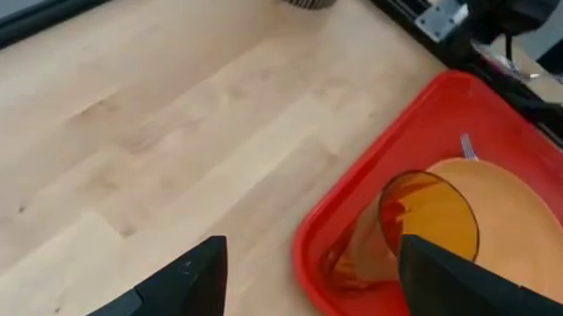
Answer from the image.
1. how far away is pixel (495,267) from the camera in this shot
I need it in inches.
Roughly 19.3in
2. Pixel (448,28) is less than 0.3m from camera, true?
No
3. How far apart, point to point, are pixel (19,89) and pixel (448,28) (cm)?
Roughly 59.7cm
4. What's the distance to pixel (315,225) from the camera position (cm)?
Roughly 44.5cm
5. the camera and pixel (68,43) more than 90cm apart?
No
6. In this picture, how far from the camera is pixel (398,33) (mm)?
Roughly 652mm
